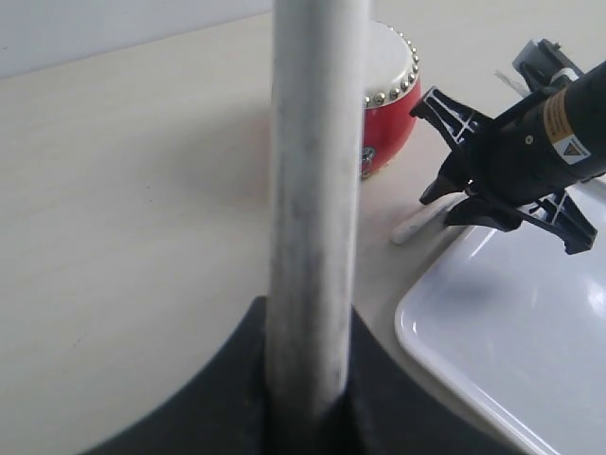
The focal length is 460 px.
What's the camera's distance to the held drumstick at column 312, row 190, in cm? about 6.6 cm
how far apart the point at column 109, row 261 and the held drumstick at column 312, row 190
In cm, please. about 37.6 cm
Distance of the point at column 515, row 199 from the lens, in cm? about 31.5 cm
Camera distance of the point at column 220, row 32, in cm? about 59.7 cm
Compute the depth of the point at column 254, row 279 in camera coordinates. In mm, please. about 387 mm
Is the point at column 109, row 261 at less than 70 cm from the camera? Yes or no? yes
